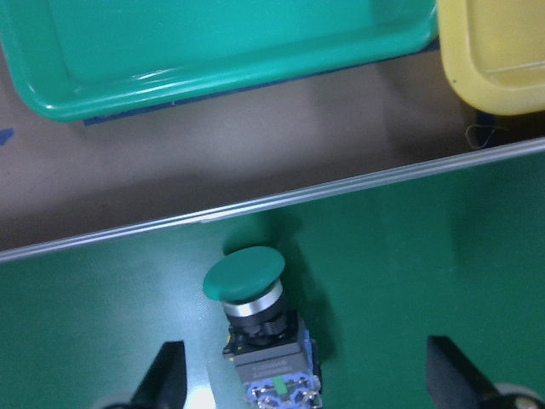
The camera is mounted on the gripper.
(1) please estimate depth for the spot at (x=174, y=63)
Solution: about 24.5 cm
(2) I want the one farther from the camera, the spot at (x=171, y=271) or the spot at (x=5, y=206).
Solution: the spot at (x=5, y=206)
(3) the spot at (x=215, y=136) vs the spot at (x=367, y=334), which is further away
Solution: the spot at (x=215, y=136)
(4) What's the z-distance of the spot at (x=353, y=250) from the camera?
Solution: about 19.4 cm
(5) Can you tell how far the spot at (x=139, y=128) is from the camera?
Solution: about 25.8 cm
